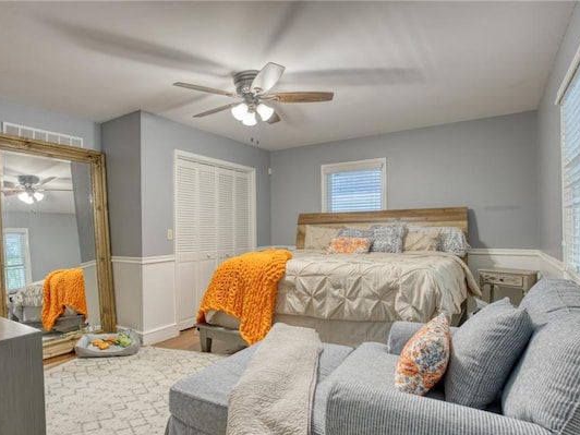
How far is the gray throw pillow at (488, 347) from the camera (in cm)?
118.7
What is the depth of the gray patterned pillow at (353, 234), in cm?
445.7
